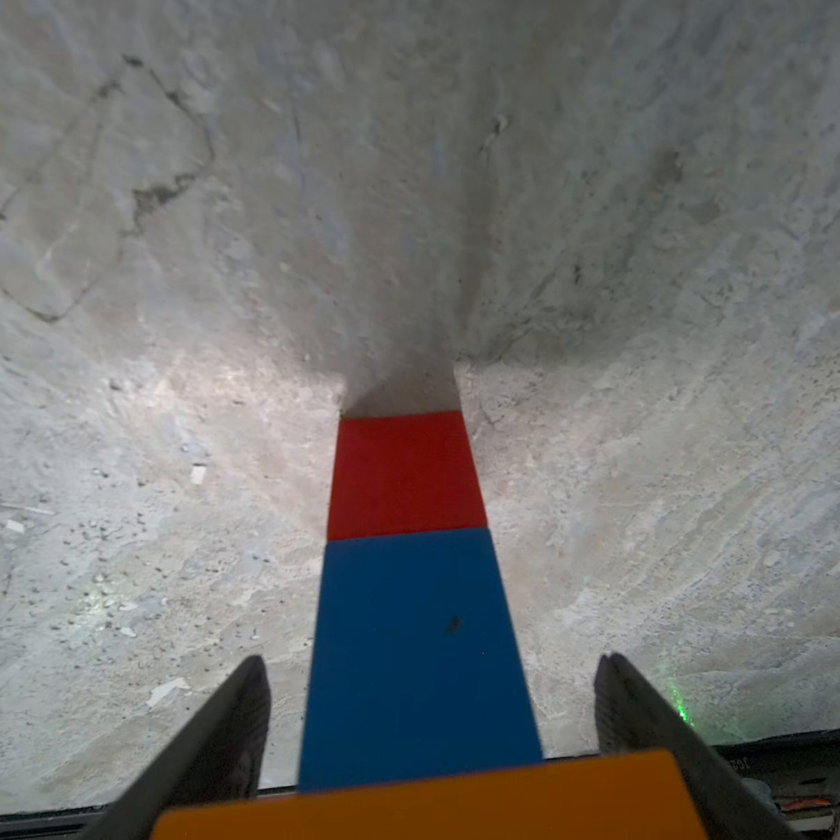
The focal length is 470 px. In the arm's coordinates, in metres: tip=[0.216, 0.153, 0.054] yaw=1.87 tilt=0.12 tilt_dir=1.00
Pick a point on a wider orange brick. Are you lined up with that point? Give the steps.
Wider orange brick: at (432, 799)
Where the gripper would land: (414, 500)
Offset right in the image ~ -0.002 m
Offset up in the image ~ 0.029 m (as if seen from straight overhead; perspective puts the point's pixel below the landing spot)
Image right, in the arm's axes = (cos(yaw), sin(yaw)) = (cos(1.87), sin(1.87)) = (-0.295, 0.956)
Image up, in the arm's axes = (-sin(yaw), cos(yaw)) = (-0.956, -0.295)
Move = offset right * image right + offset up * image up = -0.002 * (-0.295, 0.956) + 0.029 * (-0.956, -0.295) = (-0.027, -0.010) m
Goal = tip + move = (0.216, 0.153) + (-0.027, -0.010) = (0.189, 0.143) m
Length of the move = sqrt((-0.027)**2 + (-0.010)**2) = 0.029 m
Lined up (within 0.02 m)? 0.029 >= 0.02, so no
